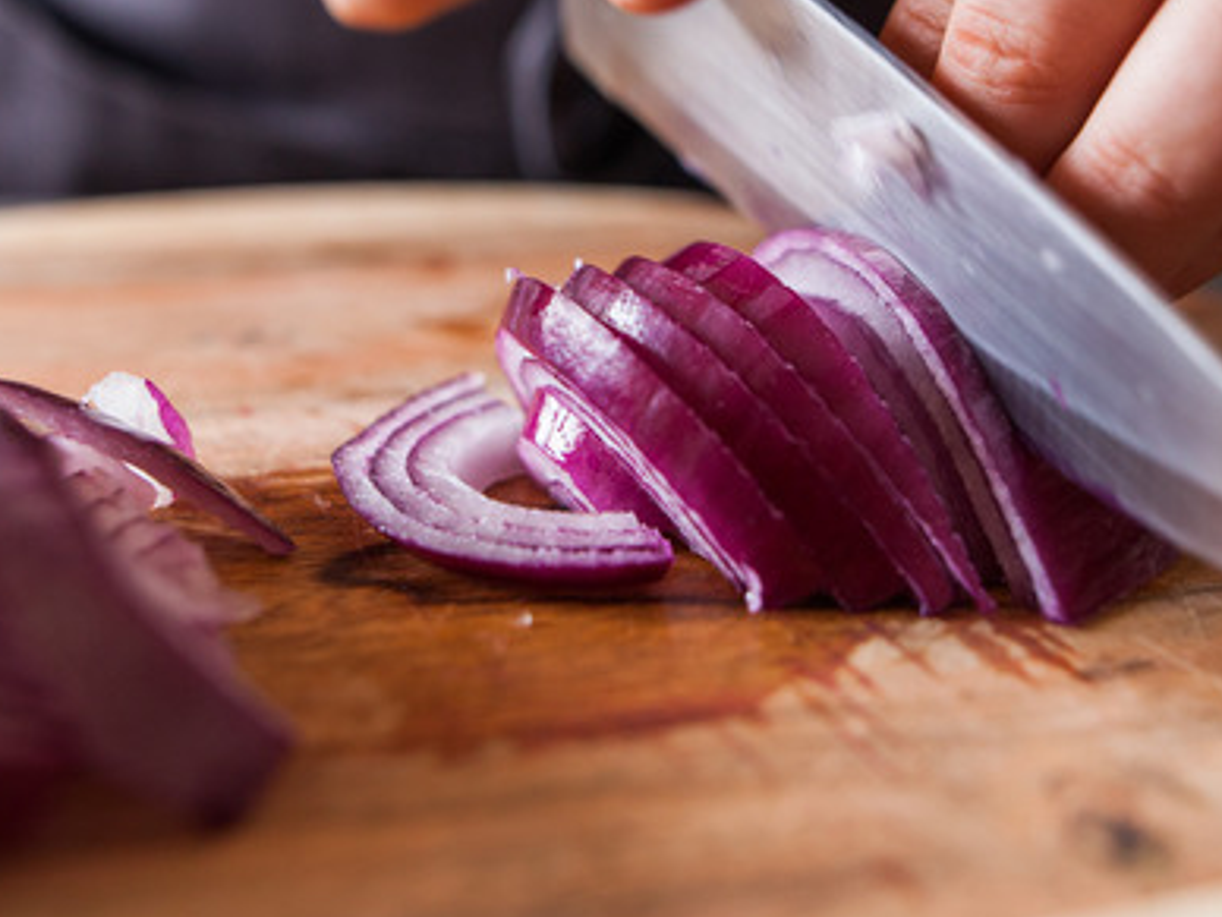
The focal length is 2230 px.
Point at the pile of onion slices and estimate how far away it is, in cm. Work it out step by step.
Location: (744, 445)
Edges: (354, 439), (1166, 546)
Span in pixels = sqrt((1166 - 354)^2 + (546 - 439)^2) = 819 px
Actual span ≈ 11.2 cm
Distance = focal length * actual span / span in pixels = 2230 * 11.2 / 819 = 30.5 cm
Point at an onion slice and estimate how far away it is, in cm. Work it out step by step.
Location: (974, 417)
Edges: (807, 231), (1116, 594)
Span in pixels = sqrt((1116 - 807)^2 + (594 - 231)^2) = 477 px
Actual span ≈ 6.5 cm
Distance = focal length * actual span / span in pixels = 2230 * 6.5 / 477 = 30.4 cm
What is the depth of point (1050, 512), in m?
0.299
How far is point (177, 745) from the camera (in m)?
0.242
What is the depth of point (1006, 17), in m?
0.288
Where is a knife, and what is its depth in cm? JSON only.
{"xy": [977, 253], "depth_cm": 30.1}
